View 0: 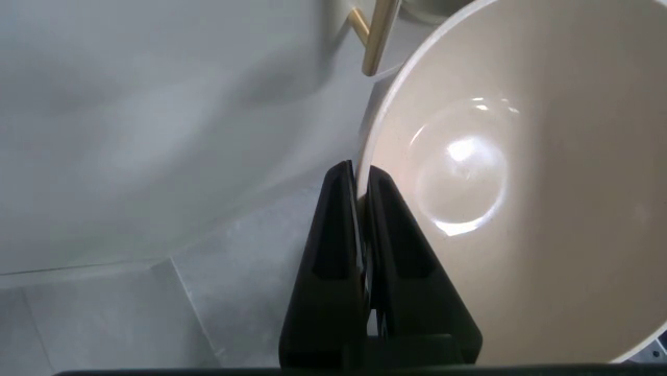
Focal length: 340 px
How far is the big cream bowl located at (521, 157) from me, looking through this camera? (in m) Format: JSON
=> {"estimate_m": 0.167}
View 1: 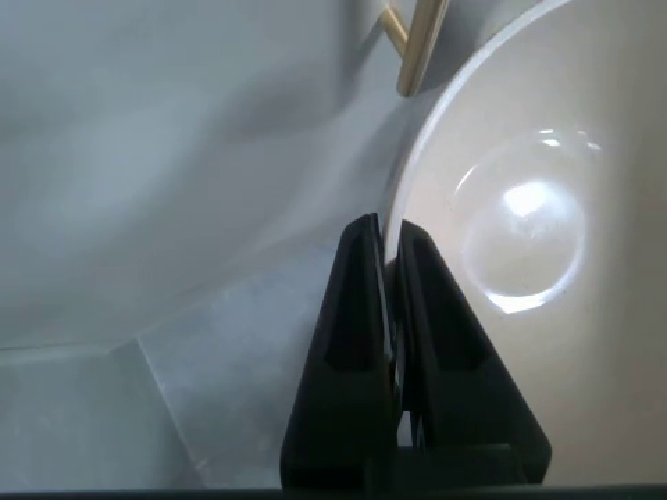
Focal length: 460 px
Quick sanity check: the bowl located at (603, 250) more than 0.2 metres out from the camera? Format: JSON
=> {"estimate": false}
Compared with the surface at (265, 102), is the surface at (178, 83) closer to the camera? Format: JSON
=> {"estimate": true}
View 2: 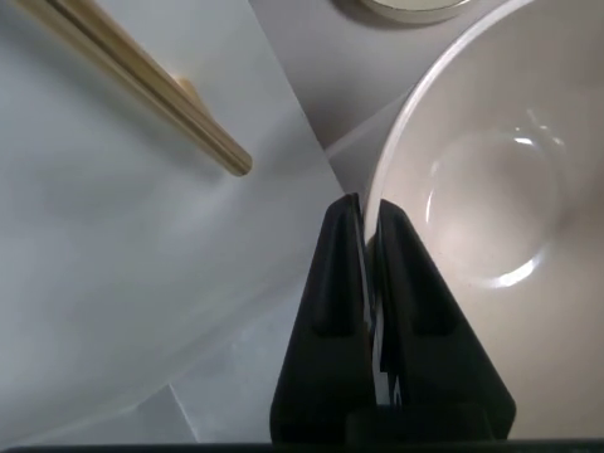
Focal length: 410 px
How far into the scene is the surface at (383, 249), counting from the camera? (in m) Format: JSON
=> {"estimate_m": 0.090}
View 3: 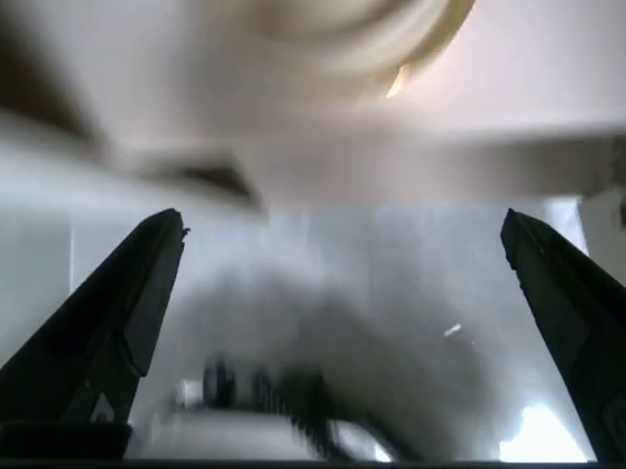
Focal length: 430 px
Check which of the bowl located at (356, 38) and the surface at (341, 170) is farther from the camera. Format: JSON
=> {"estimate": "surface at (341, 170)"}
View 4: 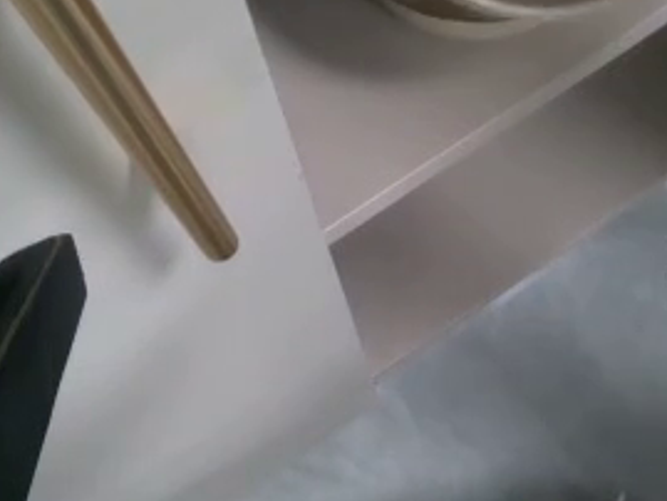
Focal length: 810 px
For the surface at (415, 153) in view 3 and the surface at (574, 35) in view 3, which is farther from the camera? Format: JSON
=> {"estimate": "surface at (415, 153) in view 3"}
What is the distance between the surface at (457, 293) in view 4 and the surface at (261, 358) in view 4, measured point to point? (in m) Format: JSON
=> {"estimate_m": 0.304}
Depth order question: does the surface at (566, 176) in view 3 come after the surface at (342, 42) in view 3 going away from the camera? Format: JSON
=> {"estimate": true}
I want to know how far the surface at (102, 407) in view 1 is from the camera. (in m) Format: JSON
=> {"estimate_m": 0.565}
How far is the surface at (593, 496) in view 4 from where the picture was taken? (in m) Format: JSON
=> {"estimate_m": 0.732}
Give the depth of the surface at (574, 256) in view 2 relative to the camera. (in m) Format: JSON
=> {"estimate_m": 0.157}
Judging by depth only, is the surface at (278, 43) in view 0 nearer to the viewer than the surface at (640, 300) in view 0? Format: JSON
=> {"estimate": false}
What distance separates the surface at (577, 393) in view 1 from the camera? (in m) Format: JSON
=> {"estimate_m": 0.158}
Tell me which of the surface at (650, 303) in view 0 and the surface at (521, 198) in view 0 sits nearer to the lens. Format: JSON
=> {"estimate": "surface at (650, 303) in view 0"}
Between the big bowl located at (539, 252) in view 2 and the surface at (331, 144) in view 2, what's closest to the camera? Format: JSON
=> {"estimate": "big bowl located at (539, 252) in view 2"}
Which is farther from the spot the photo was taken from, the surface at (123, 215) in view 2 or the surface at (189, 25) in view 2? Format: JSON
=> {"estimate": "surface at (123, 215) in view 2"}
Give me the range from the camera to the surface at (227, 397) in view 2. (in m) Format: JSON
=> {"estimate_m": 0.730}
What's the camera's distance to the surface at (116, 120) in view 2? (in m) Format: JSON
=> {"estimate_m": 0.160}
